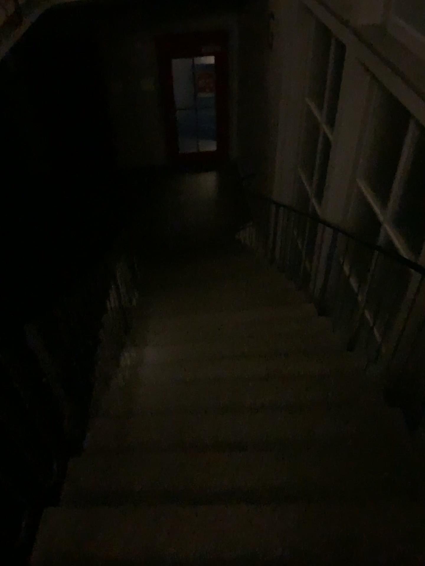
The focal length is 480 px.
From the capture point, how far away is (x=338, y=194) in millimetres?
4051

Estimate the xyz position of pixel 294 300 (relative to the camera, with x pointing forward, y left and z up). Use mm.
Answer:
(4422, -771, -221)

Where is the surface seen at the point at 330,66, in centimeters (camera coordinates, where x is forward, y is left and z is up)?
(425, -106, 189)

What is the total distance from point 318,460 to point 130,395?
45.4 inches

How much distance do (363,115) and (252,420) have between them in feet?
8.15

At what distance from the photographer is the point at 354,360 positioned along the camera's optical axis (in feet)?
10.0

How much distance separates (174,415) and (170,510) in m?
0.73

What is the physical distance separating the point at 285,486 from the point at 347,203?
2630 mm

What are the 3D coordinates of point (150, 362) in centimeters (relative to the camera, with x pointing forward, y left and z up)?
(327, 42, -59)

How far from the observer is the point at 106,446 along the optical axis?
227 centimetres

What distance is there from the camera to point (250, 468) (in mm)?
2092

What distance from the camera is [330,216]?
420 centimetres

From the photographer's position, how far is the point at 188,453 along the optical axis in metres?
2.20

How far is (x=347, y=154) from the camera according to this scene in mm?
3869

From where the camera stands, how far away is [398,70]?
8.83 feet

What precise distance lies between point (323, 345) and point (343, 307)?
307 mm

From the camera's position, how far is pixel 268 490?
77.2 inches

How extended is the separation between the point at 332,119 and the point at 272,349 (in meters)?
2.31
